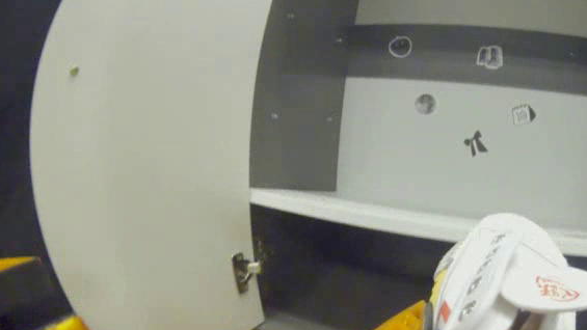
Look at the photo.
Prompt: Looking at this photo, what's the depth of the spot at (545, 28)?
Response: 39.2 centimeters

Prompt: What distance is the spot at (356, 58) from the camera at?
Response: 59.7 centimeters

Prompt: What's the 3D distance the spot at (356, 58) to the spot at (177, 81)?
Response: 40.1 centimeters

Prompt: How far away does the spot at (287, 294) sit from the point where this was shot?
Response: 48.5 centimeters

